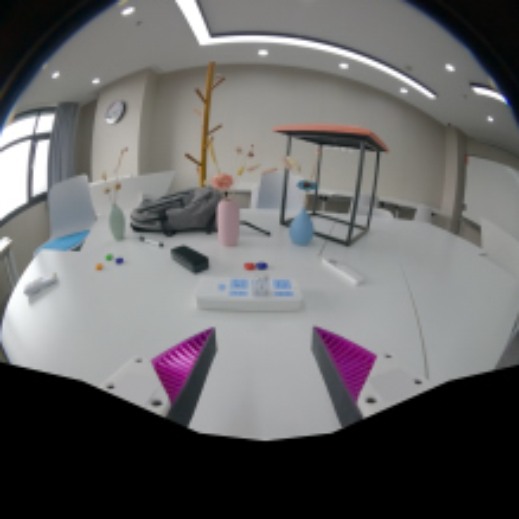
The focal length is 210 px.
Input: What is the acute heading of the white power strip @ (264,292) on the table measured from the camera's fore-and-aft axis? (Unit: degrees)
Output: 87°
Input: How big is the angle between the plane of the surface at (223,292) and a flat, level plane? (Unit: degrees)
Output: 3°
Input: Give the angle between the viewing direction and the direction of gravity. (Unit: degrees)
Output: 65°
